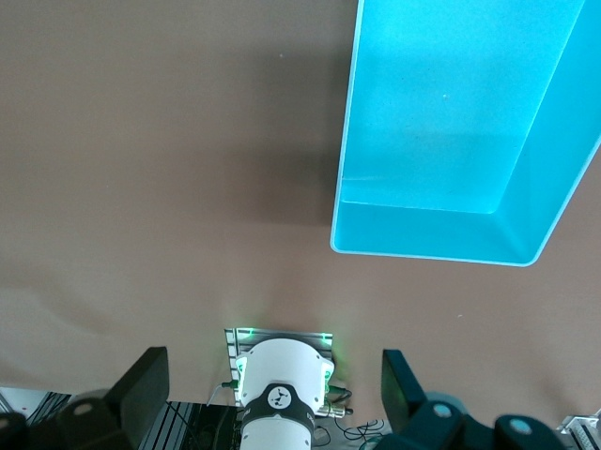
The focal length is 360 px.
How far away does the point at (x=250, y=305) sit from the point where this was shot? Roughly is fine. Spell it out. Six hundred twenty-three millimetres.
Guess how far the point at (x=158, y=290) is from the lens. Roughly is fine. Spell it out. Six hundred sixteen millimetres.
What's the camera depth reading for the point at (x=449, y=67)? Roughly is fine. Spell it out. Three hundred ninety-seven millimetres.
